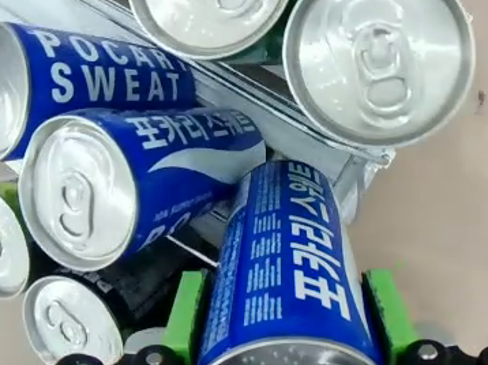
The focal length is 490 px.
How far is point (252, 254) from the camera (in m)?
0.137
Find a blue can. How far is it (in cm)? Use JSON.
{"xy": [113, 179], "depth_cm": 14.5}
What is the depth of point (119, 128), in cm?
15.2
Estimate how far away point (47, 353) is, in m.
0.187
